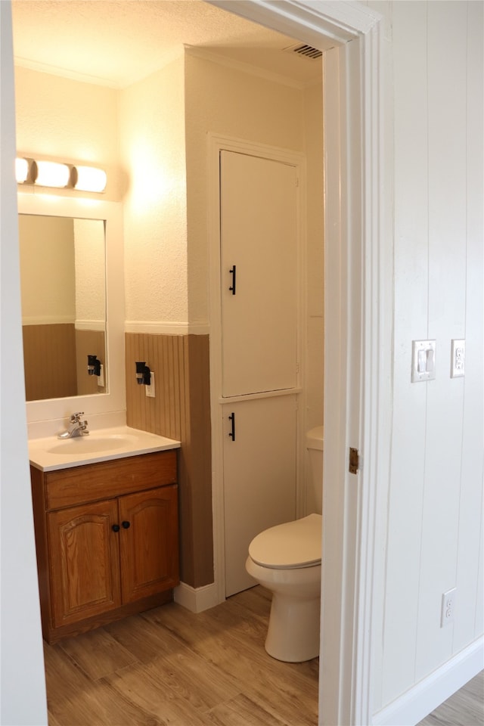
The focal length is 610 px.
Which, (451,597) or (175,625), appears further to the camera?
(175,625)

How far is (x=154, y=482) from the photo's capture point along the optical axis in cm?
279

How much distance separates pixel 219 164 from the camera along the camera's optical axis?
9.27ft

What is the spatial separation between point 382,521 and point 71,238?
2008mm

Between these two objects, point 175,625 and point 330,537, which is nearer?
point 330,537

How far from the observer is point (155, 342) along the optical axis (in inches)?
116

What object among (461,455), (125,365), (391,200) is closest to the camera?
(391,200)

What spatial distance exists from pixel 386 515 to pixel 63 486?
52.8 inches

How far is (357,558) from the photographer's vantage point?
1766mm

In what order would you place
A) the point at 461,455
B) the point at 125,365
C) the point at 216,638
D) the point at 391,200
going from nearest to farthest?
the point at 391,200
the point at 461,455
the point at 216,638
the point at 125,365

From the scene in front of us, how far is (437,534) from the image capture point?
205 cm

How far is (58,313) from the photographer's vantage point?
2971 millimetres

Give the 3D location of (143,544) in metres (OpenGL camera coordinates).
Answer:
(-0.44, -0.82, -2.76)

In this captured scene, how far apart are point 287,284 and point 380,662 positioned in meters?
1.86

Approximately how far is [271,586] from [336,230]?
143 centimetres

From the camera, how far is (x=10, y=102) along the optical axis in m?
1.06

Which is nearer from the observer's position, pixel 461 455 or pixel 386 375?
pixel 386 375

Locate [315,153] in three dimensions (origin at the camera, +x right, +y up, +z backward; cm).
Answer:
(38, 107, -314)

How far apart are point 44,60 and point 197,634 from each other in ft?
8.60

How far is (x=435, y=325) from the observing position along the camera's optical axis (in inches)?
77.6

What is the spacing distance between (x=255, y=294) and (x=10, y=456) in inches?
81.8

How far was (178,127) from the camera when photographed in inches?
107

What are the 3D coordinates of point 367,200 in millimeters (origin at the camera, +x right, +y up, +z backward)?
(348, 449, -1694)
